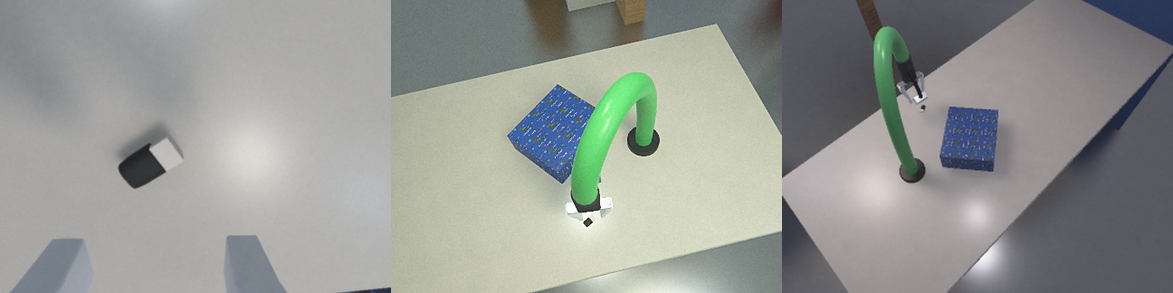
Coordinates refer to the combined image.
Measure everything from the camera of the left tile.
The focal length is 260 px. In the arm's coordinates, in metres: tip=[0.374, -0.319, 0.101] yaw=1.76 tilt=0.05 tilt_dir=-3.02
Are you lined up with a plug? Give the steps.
Plug: at (151, 161)
Going straight down, the gripper lands at: (170, 162)
Offset right in the picture ≈ -0.008 m
Offset up in the picture ≈ 0.008 m
Picture right, in the arm's axes = (cos(yaw), sin(yaw)) = (cos(1.76), sin(1.76)) = (-0.188, 0.982)
Picture up, in the arm's axes = (-sin(yaw), cos(yaw)) = (-0.982, -0.188)
Move = offset right * picture right + offset up * picture up = -0.008 * (-0.188, 0.982) + 0.008 * (-0.982, -0.188) = (-0.006, -0.009) m
Target = tip + move = (0.374, -0.319) + (-0.006, -0.009) = (0.368, -0.328) m
Distance to move = sqrt((-0.006)^2 + (-0.009)^2) = 0.011 m
Lined up (within 0.02 m)? 0.011 < 0.02, so yes
